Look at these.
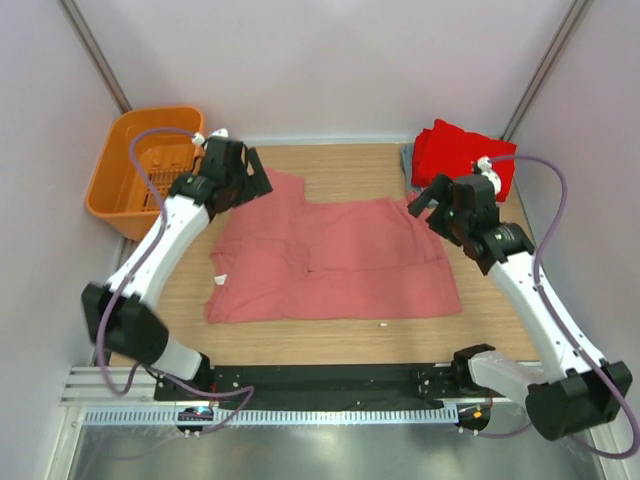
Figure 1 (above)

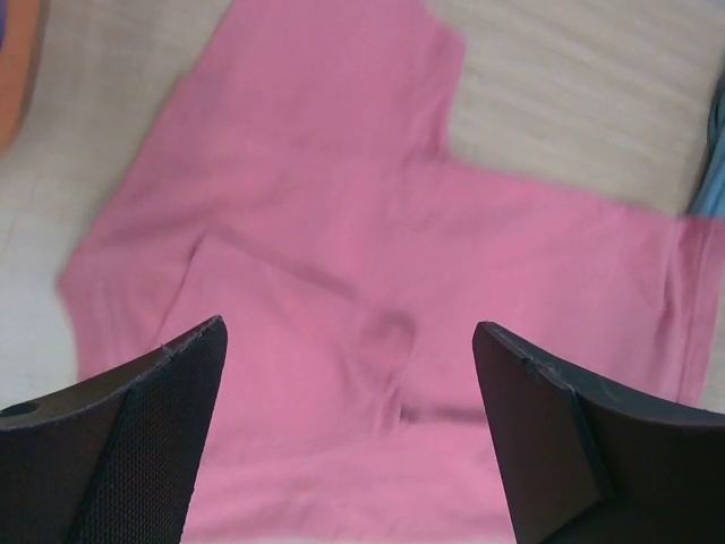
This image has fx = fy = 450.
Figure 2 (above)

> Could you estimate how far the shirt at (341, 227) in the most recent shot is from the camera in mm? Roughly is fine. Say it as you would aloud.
Three hundred fifty-six millimetres
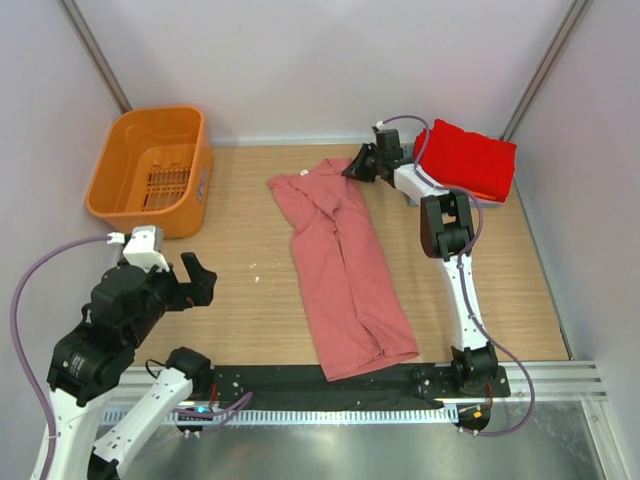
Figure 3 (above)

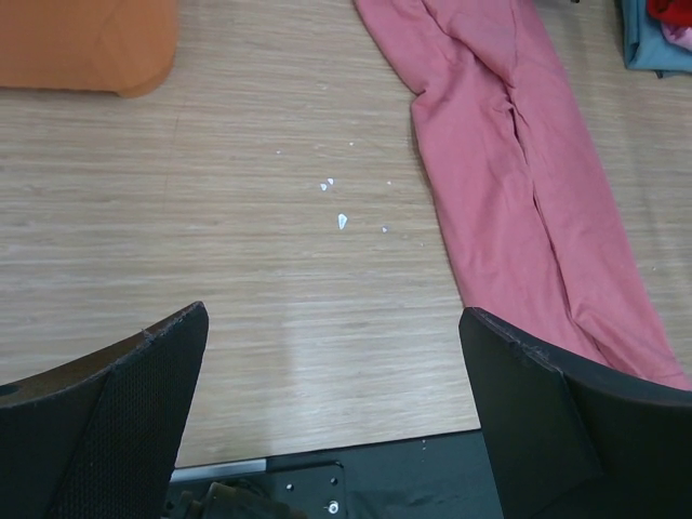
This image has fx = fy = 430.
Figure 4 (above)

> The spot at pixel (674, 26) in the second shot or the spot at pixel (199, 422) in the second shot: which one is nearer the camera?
The spot at pixel (199, 422) in the second shot
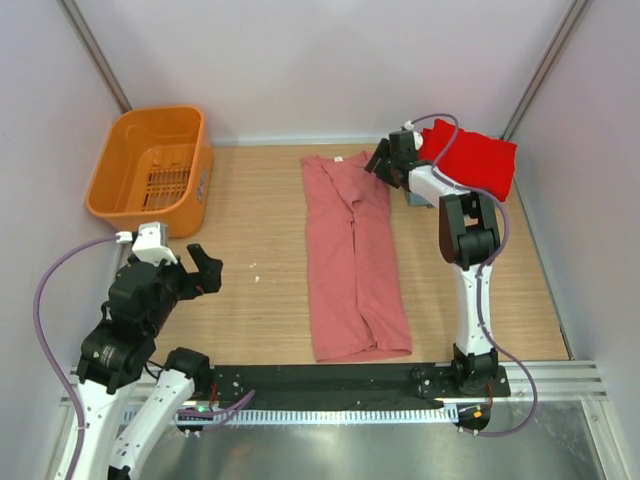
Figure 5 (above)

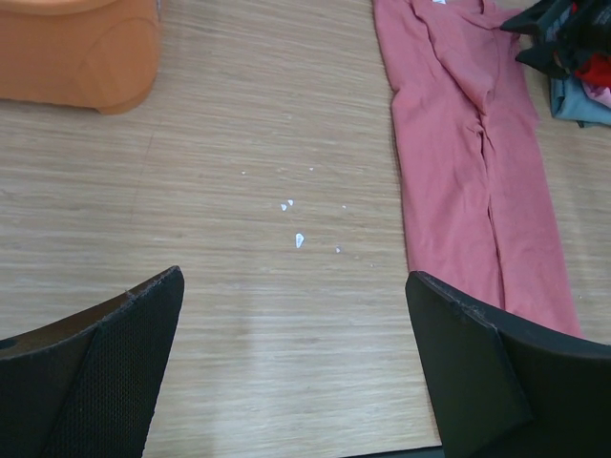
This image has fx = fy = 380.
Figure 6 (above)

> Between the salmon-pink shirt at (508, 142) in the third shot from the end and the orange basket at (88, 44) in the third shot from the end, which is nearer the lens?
The orange basket
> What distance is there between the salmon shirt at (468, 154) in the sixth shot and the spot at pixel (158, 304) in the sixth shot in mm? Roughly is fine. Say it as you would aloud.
Four hundred ninety-three millimetres
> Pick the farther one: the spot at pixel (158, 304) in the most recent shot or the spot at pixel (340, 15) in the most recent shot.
The spot at pixel (340, 15) in the most recent shot
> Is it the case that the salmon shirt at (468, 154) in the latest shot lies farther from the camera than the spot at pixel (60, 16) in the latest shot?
Yep
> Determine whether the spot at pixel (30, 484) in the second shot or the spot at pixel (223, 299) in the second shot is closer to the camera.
The spot at pixel (30, 484) in the second shot
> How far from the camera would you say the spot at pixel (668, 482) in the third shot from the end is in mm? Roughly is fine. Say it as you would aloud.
Sixty millimetres
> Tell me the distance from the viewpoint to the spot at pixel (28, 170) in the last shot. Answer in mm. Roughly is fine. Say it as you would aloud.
Three hundred sixty-one millimetres
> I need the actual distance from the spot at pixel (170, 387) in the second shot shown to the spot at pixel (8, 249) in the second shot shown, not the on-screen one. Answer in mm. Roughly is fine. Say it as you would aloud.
Two hundred seventy millimetres
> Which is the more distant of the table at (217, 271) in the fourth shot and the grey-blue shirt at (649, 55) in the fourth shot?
The grey-blue shirt
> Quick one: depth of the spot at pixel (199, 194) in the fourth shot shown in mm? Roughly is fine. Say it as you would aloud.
Four hundred sixteen millimetres
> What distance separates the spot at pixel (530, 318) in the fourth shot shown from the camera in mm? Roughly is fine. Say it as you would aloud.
Four hundred seventy millimetres
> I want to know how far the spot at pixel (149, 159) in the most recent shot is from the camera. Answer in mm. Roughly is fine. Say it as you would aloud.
Three hundred ninety-seven millimetres
